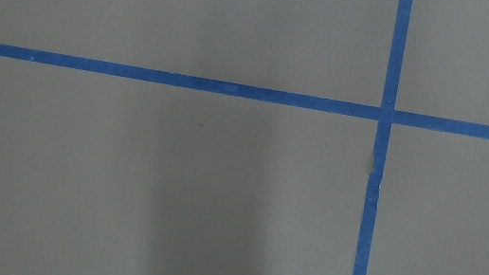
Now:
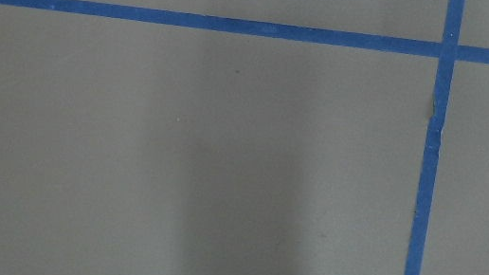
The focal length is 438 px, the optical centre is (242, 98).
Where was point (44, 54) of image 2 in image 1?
[20, 101]
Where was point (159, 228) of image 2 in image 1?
[122, 269]
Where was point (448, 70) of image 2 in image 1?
[386, 132]
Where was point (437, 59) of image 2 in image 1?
[376, 121]
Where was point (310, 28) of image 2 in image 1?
[267, 89]
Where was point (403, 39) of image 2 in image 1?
[347, 103]
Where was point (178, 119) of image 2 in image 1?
[144, 167]
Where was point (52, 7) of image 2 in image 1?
[31, 58]
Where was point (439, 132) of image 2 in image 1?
[377, 186]
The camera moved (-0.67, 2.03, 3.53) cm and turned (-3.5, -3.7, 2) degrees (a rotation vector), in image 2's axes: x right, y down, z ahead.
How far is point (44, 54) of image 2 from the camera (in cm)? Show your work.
Match in image 1: (20, 101)
Lens distortion: small
Without the rotation = (20, 101) rotated by (3.5, 3.7, -2) degrees = (54, 82)
Shift in y = 82 − 54 = 28 px
Pixels from centre = 82 − 98 = -16 px
Depth = (focal length × move down − pixels from centre × move ahead) ÷ shift = (438 × 2.03 − (-16) × 3.53) ÷ 28 = (889.14 − (-56.48)) ÷ 28 = 945.62 ÷ 28 = 33.8 cm
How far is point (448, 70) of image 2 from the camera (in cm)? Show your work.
Match in image 1: (386, 132)
Lens distortion: small
Without the rotation = (386, 132) rotated by (3.5, 3.7, -2) degrees = (418, 100)
Shift in x = 418 − 448 = -30 px
Pixels from centre = 418 − 242 = 176 px
Depth = (focal length × move right − pixels from centre × move ahead) ÷ shift = (438 × (-0.67) − 176 × 3.53) ÷ (-30) = (-293.46 − 621.28) ÷ (-30) = -914.74 ÷ (-30) = 30.5 cm
